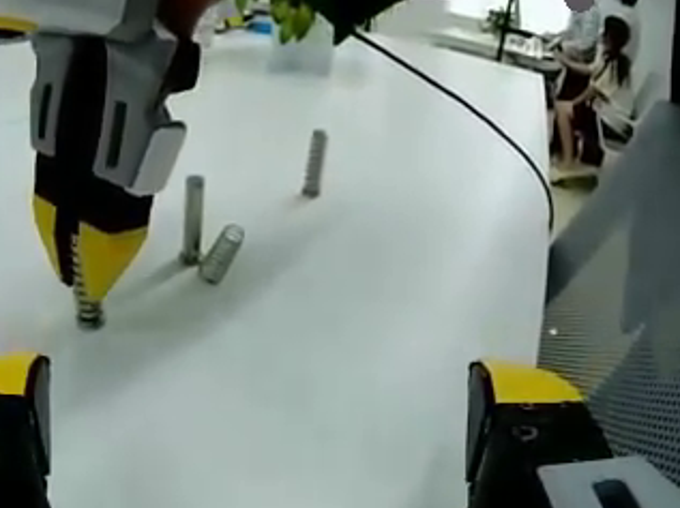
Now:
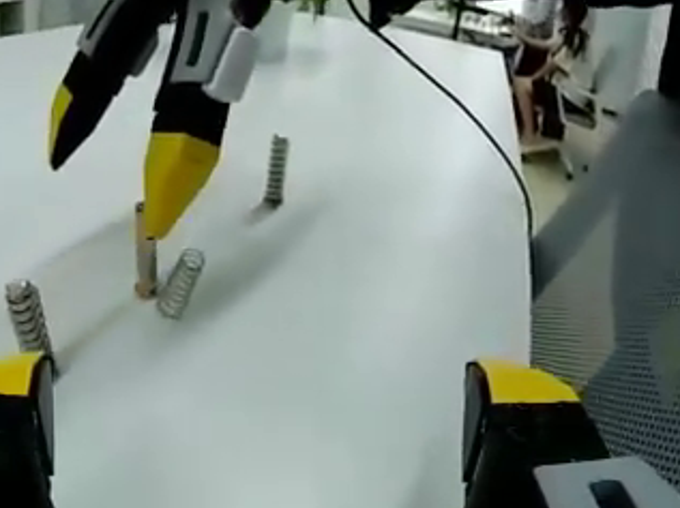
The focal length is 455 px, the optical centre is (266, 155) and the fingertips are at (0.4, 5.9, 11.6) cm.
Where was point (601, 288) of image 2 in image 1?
[615, 292]
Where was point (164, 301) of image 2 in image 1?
[205, 267]
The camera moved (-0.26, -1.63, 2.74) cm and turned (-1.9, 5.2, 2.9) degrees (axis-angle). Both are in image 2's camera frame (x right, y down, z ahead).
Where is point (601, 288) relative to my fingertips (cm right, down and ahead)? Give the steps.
Same point in image 1: (615, 292)
Lens distortion: too large to triangulate
Depth by eye ≈ 23.9 cm
Right of the camera ≈ 23.0 cm
Down from the camera ≈ 9.1 cm
Offset = (right, down, depth) − fingertips = (23.0, 9.1, 23.9) − (0.4, 5.9, 11.6) = (22.6, 3.2, 12.3) cm
Between the fingers? no
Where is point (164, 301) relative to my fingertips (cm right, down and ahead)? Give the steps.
Same point in image 1: (205, 267)
Lens distortion: too large to triangulate
Depth by eye ≈ 24.4 cm
Right of the camera ≈ -5.8 cm
Down from the camera ≈ 8.2 cm
Offset = (right, down, depth) − fingertips = (-5.8, 8.2, 24.4) − (0.4, 5.9, 11.6) = (-6.2, 2.3, 12.8) cm
Between the fingers? no
